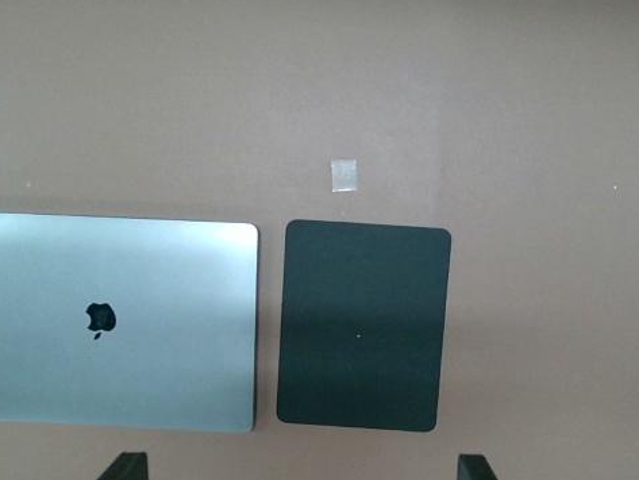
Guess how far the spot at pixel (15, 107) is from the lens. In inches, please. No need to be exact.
21 inches
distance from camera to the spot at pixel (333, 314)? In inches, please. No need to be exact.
21 inches
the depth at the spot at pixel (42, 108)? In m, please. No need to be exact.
0.53 metres
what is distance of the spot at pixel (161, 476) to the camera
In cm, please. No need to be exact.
54 centimetres
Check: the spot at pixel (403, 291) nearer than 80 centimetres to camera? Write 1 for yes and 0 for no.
1
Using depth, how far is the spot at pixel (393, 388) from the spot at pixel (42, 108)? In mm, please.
446 millimetres
